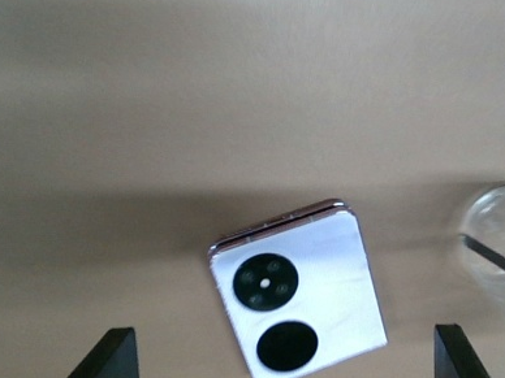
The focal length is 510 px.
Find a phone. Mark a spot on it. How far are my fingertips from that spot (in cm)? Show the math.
Where the fingertips would meet: pixel (286, 334), depth ~ 16.4 cm
Phone: pixel (292, 273), depth ~ 24.7 cm
Ahead = object depth - fingertip depth = 24.7 - 16.4 = 8.3 cm
Right of the fingertips ~ -0.3 cm
Down from the fingertips ~ 0.0 cm
Total distance = sqrt(ahead**2 + right**2 + down**2) = sqrt(8.3**2 + (-0.3)**2 + 0.0**2) = 8.3 cm
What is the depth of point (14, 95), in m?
0.209
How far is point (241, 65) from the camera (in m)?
0.227
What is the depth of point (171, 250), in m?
0.245
